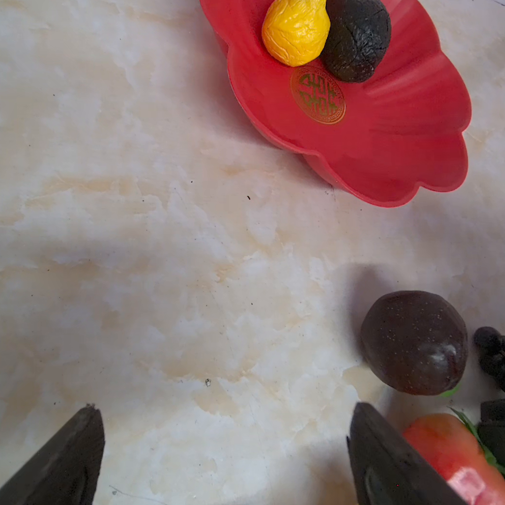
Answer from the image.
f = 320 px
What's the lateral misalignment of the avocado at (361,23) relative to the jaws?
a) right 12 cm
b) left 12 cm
a
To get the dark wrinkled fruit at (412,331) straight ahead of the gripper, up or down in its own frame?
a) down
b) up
a
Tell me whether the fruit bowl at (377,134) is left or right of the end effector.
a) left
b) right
b
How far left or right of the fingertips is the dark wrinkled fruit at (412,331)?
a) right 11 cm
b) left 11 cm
a
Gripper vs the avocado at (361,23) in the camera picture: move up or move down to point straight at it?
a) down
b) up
b
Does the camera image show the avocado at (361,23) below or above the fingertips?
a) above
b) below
a
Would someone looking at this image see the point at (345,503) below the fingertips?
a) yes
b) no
a
